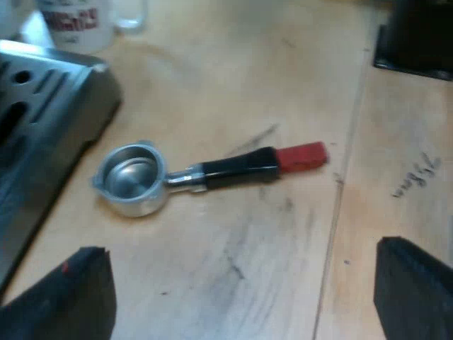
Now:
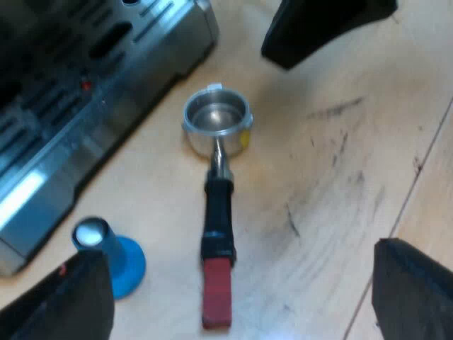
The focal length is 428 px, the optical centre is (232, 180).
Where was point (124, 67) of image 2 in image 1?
[28, 150]
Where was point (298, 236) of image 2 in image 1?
[243, 279]
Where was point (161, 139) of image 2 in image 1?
[84, 212]
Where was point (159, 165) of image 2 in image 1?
[88, 240]
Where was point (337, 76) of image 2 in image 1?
[246, 108]
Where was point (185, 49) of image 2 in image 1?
[89, 115]
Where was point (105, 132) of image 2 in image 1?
[22, 223]
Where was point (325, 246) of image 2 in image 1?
[271, 282]
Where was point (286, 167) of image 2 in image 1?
[217, 211]
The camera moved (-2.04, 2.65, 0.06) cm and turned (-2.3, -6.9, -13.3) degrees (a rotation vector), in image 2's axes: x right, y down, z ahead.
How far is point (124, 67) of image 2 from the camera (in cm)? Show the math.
In image 1: (28, 150)
Lens distortion: small
Without the rotation = (28, 150) rotated by (2.3, 6.9, 13.3) degrees = (100, 96)
Parallax in y = 96 - 67 = 29 px
Pixels from centre = 96 - 180 = -84 px
Depth = (focal length * move down - pixels from centre * move ahead) / parallax = (428 * 2.65 - (-84) * 0.06) / 29 = (1134.2 - (-5.04)) / 29 = 1139.24 / 29 = 39.3 cm
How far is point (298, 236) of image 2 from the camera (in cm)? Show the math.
In image 1: (243, 279)
Lens distortion: small
Without the rotation = (243, 279) rotated by (2.3, 6.9, 13.3) degrees = (273, 268)
Parallax in y = 268 - 236 = 32 px
Pixels from centre = 268 - 180 = 88 px
Depth = (focal length * move down - pixels from centre * move ahead) / parallax = (428 * 2.65 - 88 * 0.06) / 32 = (1134.2 - 5.28) / 32 = 1128.92 / 32 = 35.3 cm
